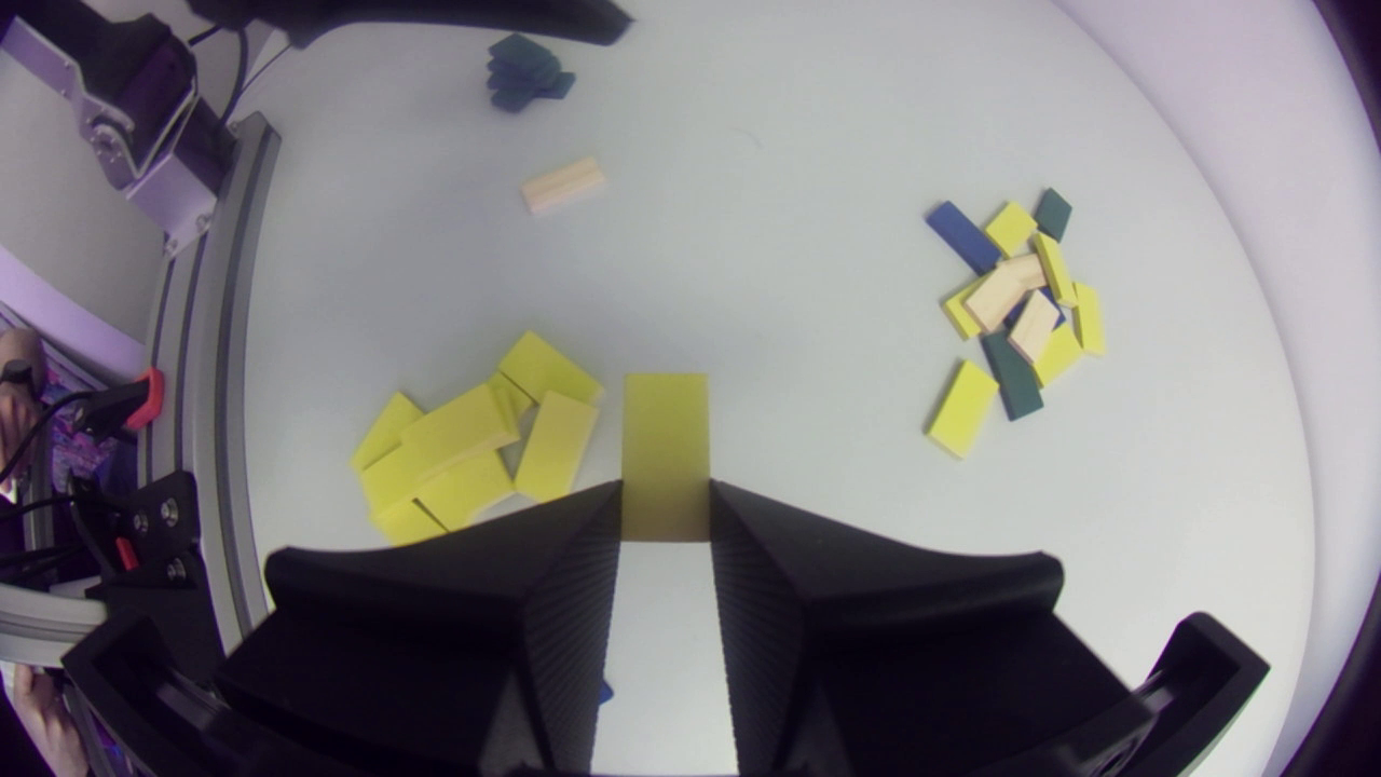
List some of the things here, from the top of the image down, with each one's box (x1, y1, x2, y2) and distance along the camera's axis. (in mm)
- natural wooden block: [521, 156, 606, 215]; 228 mm
- dark green block: [1034, 189, 1071, 241]; 223 mm
- blue block: [927, 201, 1000, 275]; 216 mm
- natural wooden block: [961, 267, 1025, 333]; 200 mm
- natural wooden block: [1008, 290, 1061, 364]; 192 mm
- dark green block: [981, 331, 1043, 421]; 188 mm

